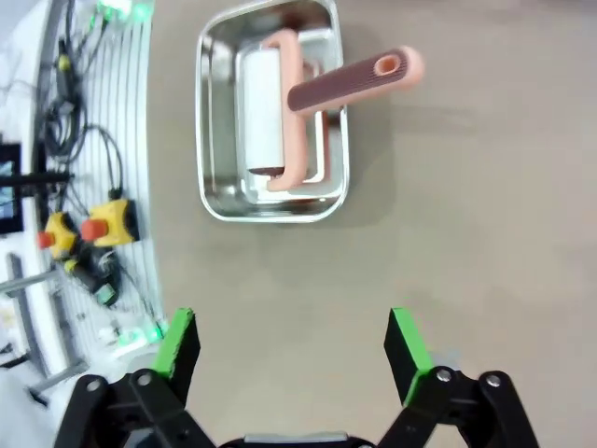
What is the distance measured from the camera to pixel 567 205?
0.221 m

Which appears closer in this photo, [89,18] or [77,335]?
[89,18]

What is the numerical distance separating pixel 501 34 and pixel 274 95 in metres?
0.208

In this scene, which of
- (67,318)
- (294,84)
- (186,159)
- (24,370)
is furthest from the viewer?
(24,370)

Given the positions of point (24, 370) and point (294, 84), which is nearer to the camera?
point (294, 84)

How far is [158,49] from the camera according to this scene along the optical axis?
0.346m

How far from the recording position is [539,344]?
0.239 metres

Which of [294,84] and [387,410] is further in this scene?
[387,410]

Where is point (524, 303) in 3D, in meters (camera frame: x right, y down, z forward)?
(0.194, 0.065, 0.243)

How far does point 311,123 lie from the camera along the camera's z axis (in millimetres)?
288

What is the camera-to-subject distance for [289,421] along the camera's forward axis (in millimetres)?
343

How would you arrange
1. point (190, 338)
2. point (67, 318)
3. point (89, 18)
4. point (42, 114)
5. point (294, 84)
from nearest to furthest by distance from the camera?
1. point (190, 338)
2. point (294, 84)
3. point (89, 18)
4. point (42, 114)
5. point (67, 318)

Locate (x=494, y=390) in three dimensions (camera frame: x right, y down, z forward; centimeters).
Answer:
(5.7, 4.7, 7.9)

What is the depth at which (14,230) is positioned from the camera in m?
0.681

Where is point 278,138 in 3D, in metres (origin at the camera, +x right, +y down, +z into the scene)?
(-0.017, -0.070, 0.258)

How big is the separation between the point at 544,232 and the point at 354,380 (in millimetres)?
222

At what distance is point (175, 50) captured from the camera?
1.105 ft

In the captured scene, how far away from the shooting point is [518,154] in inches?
9.20

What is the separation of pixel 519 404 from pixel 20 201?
1026 mm

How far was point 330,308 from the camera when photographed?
0.307m

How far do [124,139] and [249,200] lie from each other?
1.337 feet

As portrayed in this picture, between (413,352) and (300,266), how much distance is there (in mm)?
213

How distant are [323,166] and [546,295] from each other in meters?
0.229
